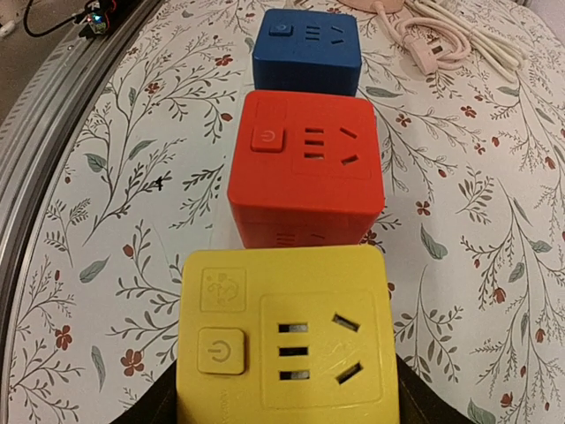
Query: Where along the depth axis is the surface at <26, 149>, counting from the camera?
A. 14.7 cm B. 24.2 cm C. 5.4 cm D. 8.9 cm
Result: B. 24.2 cm
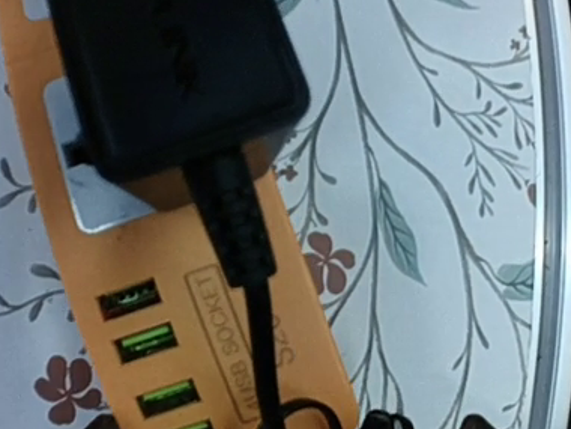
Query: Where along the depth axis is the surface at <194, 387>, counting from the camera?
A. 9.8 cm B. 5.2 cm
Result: A. 9.8 cm
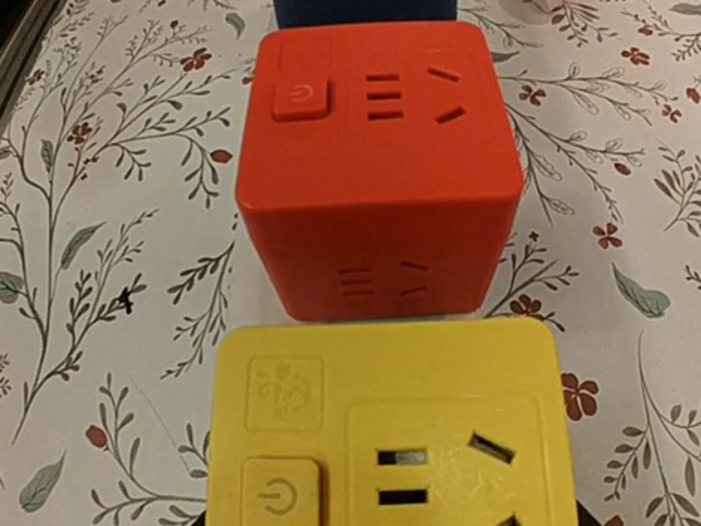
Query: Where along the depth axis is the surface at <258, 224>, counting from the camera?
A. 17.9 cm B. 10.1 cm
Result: B. 10.1 cm
